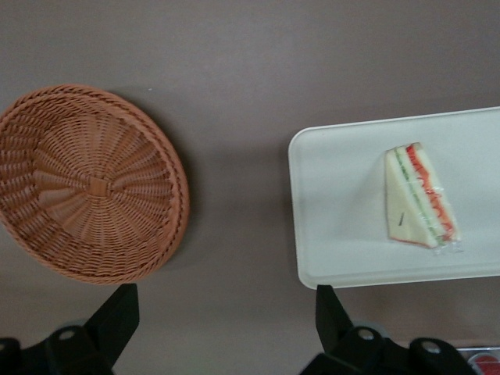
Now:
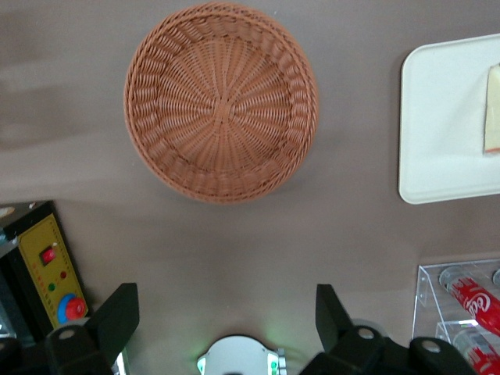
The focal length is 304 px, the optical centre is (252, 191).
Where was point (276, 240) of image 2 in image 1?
[173, 317]
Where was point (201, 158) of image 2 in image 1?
[84, 234]
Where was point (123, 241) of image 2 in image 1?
[12, 310]
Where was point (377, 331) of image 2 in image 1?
on the gripper
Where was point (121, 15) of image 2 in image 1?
out of view
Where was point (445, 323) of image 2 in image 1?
out of view
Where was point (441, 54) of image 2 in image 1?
[331, 135]
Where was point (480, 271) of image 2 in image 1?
hidden
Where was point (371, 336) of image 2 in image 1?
on the gripper
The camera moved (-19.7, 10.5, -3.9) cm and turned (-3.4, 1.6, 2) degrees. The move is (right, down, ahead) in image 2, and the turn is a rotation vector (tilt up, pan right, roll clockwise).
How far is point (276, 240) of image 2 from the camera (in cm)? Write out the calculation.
Same point in image 1: (173, 317)
Lens distortion: small
With the camera's turn undone = (173, 317) rotated by (3.4, -1.6, -2) degrees = (170, 300)
Shift in x = 170 − 276 = -106 px
Pixels from centre = 170 − 252 = -82 px
Depth = (focal length × move right − pixels from centre × move ahead) ÷ shift = (304 × (-19.7) − (-82) × (-3.9)) ÷ (-106) = (-5988.8 − 319.8) ÷ (-106) = -6308.6 ÷ (-106) = 59.5 cm
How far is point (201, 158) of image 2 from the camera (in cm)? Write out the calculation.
Same point in image 1: (84, 234)
Lens distortion: small
With the camera's turn undone = (84, 234) rotated by (3.4, -1.6, -2) degrees = (75, 222)
Shift in x = 75 − 201 = -126 px
Pixels from centre = 75 − 252 = -177 px
Depth = (focal length × move right − pixels from centre × move ahead) ÷ shift = (304 × (-19.7) − (-177) × (-3.9)) ÷ (-126) = (-5988.8 − 690.3) ÷ (-126) = -6679.1 ÷ (-126) = 53.0 cm
